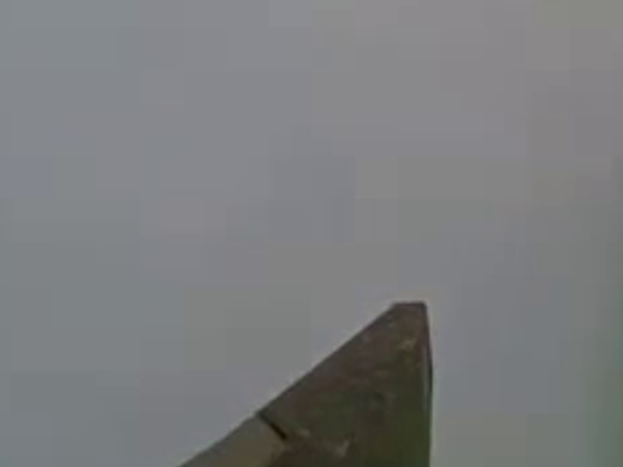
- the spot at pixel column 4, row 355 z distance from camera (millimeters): 188
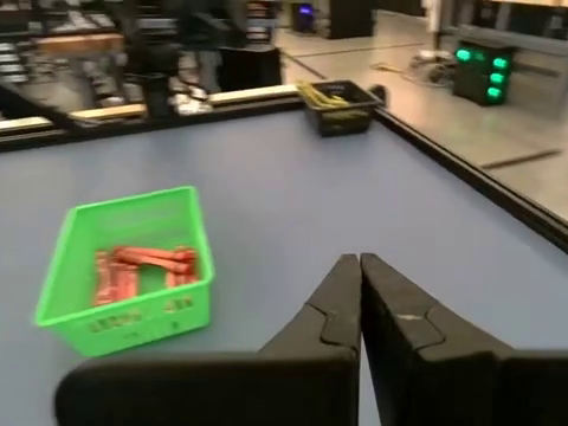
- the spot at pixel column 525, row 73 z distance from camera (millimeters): 3225
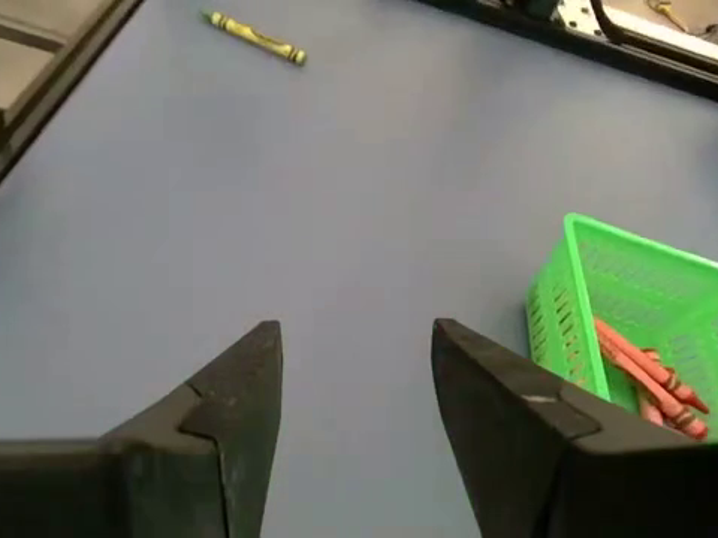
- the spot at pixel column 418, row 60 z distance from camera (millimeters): 437
